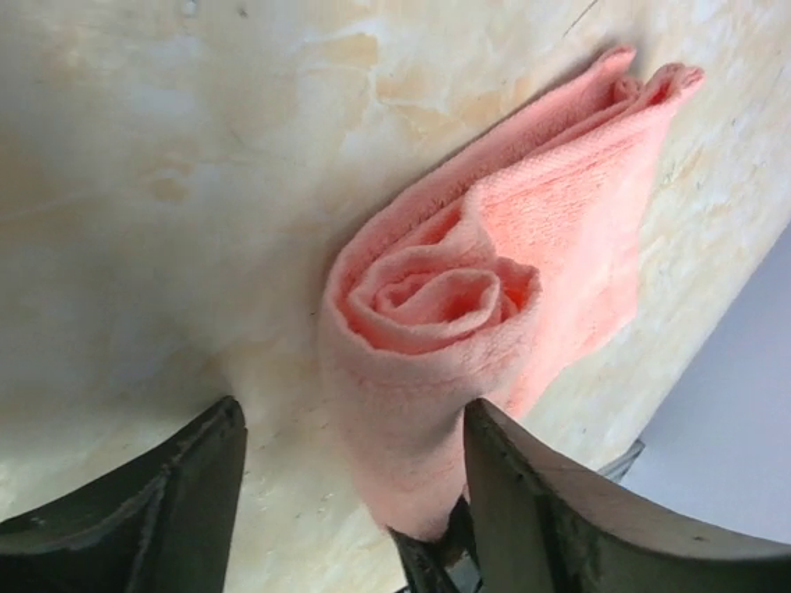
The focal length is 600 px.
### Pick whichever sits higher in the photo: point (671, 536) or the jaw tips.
the jaw tips

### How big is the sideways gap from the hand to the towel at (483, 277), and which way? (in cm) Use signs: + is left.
-3.0

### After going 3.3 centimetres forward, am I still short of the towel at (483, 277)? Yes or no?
no

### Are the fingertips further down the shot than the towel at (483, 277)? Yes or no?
yes

